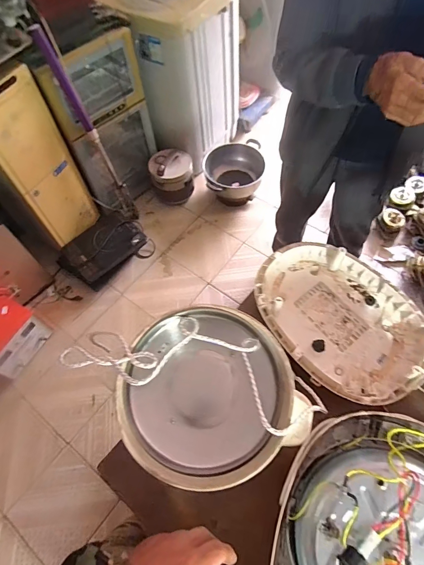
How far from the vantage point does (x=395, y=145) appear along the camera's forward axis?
82.8cm

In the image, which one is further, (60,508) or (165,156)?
(165,156)

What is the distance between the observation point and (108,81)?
1.339 metres

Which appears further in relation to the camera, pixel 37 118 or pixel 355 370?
pixel 37 118

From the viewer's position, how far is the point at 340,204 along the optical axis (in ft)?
3.389

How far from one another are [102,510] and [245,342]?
1057 mm

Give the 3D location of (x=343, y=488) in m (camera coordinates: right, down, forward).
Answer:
(0.160, 0.252, 0.419)

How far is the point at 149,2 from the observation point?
1.381 meters

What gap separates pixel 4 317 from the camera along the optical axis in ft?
4.294

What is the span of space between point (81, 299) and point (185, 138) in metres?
0.931

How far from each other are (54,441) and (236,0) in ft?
6.387

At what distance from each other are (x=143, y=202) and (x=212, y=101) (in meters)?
0.589

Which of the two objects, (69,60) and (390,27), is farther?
(69,60)

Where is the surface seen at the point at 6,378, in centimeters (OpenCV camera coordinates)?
(-83.0, 39.0, 139.0)

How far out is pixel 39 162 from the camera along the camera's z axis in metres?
1.281

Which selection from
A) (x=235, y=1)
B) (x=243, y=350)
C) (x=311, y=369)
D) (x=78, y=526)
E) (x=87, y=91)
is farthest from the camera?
(x=235, y=1)

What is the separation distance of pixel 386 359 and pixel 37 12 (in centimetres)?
136.2

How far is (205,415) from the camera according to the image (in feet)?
1.662

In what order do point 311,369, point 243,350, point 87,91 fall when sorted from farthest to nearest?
point 87,91
point 311,369
point 243,350

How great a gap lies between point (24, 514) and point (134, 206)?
1.329 m

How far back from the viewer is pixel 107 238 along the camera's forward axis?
1564mm

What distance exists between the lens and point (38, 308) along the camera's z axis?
1.562m

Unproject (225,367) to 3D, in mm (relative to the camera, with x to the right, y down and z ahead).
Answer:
(21, 130, 528)
